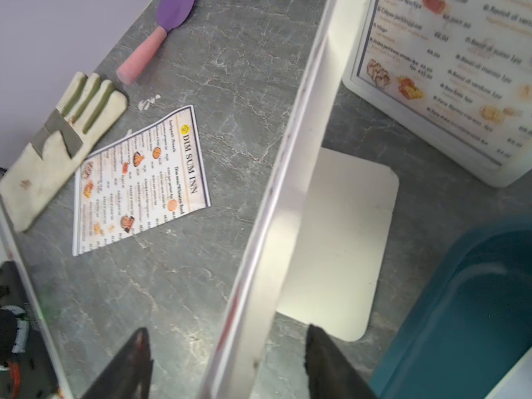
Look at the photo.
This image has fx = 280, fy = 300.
If arms enter from the left and right edges of the photo and the nearer arm always does the grasp, should the left arm take the pink handle?
[A] yes [B] no
A

If an object at the centre and the pink handle were listed from left to right, would the pink handle be listed after or before the centre object?
[A] before [B] after
A

